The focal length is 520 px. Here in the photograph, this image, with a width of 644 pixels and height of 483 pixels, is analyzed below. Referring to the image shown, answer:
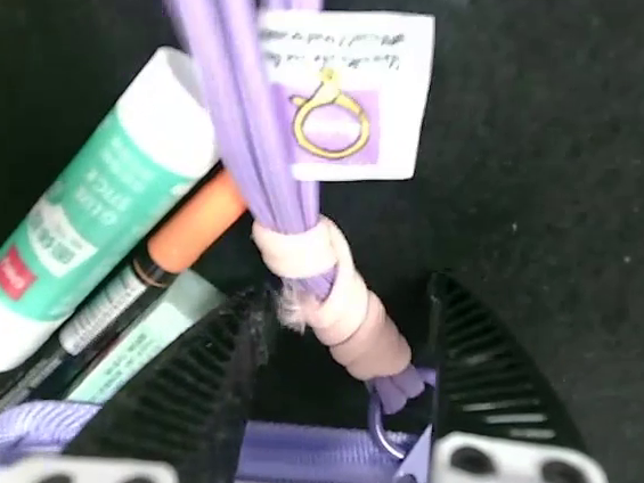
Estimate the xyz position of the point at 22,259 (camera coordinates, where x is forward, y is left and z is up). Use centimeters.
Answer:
(10.8, 6.3, -0.4)

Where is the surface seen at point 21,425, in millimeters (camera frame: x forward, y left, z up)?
(125, 73, -45)

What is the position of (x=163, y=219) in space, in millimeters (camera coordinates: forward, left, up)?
(119, 37, 5)

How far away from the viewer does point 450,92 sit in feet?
0.357

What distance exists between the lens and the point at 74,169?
0.102m

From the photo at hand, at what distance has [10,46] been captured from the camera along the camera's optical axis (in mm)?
106

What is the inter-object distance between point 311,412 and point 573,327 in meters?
0.078

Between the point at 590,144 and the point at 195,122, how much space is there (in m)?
0.084

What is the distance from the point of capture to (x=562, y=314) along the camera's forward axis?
13.8 centimetres

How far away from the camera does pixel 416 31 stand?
9.6cm

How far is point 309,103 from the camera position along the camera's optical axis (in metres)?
0.100

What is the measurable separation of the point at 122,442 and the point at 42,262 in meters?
0.046

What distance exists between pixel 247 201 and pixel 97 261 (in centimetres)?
3.6

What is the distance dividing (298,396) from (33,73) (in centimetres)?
10.9

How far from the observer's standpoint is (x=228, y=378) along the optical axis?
0.099 metres

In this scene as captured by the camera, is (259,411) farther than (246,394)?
Yes

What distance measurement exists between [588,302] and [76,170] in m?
0.126

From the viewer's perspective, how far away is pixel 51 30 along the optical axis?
104 mm

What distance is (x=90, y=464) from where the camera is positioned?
7.6 cm

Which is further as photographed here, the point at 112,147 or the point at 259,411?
the point at 259,411
